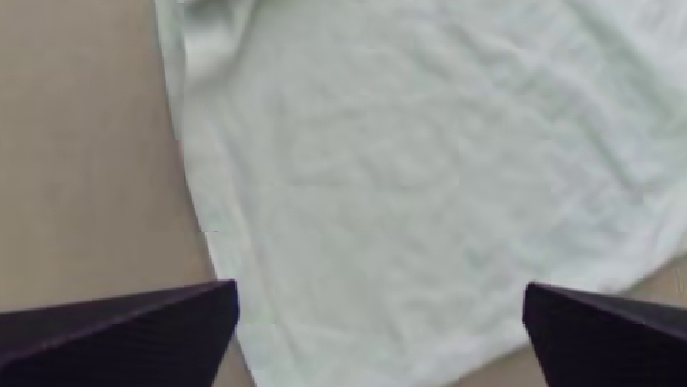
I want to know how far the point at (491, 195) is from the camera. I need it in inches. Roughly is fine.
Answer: around 11 inches
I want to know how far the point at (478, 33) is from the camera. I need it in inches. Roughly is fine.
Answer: around 11 inches
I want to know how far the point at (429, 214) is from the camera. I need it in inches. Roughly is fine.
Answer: around 10 inches
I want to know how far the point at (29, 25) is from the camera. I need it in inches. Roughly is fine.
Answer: around 8 inches
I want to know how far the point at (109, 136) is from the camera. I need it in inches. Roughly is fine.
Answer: around 9 inches
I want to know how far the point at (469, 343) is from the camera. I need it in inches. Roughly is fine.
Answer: around 11 inches
